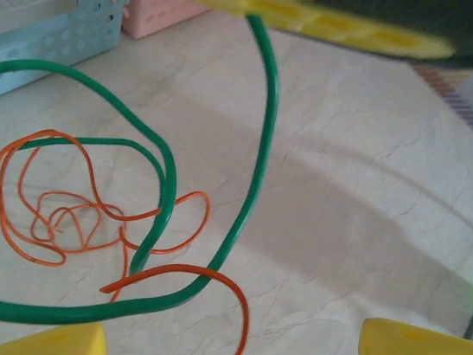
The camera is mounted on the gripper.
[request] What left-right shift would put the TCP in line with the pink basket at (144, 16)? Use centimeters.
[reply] Left by 7.9 centimeters
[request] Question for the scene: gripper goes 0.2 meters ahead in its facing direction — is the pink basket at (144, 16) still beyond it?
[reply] Yes
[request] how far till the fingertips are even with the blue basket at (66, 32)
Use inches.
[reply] 9.0 inches
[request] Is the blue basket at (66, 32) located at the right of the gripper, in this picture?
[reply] No
